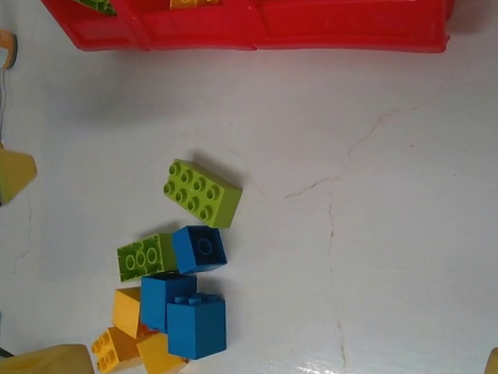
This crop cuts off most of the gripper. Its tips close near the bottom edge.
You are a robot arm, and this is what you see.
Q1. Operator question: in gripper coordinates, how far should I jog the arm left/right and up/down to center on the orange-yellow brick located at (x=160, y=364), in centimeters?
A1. 10.2 centimeters to the left; 17.2 centimeters down

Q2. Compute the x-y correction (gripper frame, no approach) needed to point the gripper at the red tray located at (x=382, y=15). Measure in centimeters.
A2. 4.6 centimeters to the right; 7.6 centimeters up

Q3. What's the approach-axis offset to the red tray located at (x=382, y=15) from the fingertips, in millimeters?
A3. around 148 millimeters

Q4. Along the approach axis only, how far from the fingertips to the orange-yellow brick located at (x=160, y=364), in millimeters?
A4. around 163 millimeters

